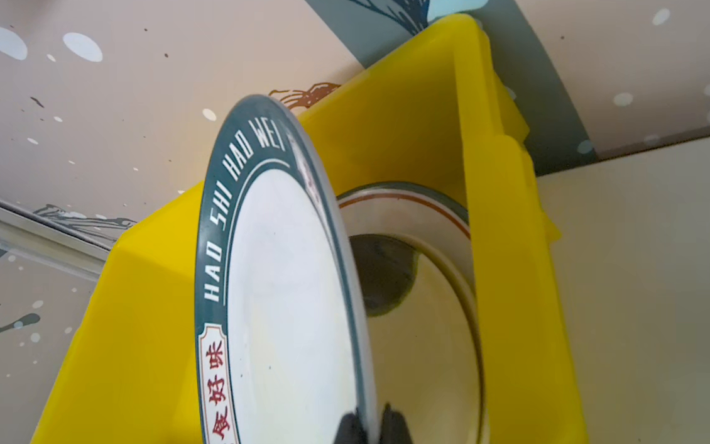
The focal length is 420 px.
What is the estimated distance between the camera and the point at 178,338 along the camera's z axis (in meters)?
0.405

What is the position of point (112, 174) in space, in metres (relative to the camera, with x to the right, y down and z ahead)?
(-0.233, -0.044, 0.417)

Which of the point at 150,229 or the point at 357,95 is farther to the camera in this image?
the point at 150,229

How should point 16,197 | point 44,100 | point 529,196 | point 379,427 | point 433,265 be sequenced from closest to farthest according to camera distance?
point 379,427
point 529,196
point 433,265
point 44,100
point 16,197

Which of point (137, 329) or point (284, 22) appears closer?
point (284, 22)

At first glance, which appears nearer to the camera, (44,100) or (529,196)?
(529,196)

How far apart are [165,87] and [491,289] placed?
255mm

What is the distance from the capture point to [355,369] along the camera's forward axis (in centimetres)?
9.5

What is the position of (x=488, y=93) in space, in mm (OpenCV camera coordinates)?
(52, -47, 160)

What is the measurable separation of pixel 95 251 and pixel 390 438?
64.1 centimetres

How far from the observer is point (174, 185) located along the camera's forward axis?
16.14 inches

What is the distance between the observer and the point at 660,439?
160 mm

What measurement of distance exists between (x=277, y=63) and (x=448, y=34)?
0.106 m

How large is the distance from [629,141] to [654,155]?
0.080ft

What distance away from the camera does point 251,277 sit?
7.76 inches

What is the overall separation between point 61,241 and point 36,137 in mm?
245

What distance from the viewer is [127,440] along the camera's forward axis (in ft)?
1.162

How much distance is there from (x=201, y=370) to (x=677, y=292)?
0.224 m

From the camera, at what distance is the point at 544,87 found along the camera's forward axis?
0.696ft

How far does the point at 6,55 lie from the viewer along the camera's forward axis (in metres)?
0.293

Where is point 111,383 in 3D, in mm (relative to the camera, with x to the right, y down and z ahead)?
(-194, 120, 356)

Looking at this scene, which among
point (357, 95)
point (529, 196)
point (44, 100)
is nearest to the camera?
point (529, 196)

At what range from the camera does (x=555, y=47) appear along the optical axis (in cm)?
19.2
